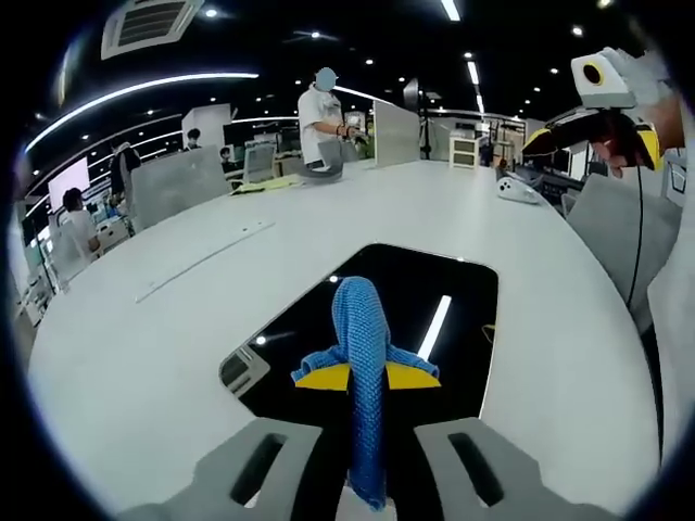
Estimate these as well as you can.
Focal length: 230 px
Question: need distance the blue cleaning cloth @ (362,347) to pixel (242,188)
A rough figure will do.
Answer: They're about 89 cm apart.

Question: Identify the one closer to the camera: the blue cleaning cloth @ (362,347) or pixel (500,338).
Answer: That's the blue cleaning cloth @ (362,347).

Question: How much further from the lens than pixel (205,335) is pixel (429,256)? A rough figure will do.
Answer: 9 cm farther.

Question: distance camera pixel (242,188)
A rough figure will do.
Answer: Somewhere near 79 cm.

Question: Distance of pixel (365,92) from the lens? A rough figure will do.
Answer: It's 489 cm away.

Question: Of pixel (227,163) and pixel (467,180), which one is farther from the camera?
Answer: That would be pixel (227,163).

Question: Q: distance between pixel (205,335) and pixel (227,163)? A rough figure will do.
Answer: Somewhere around 446 cm.

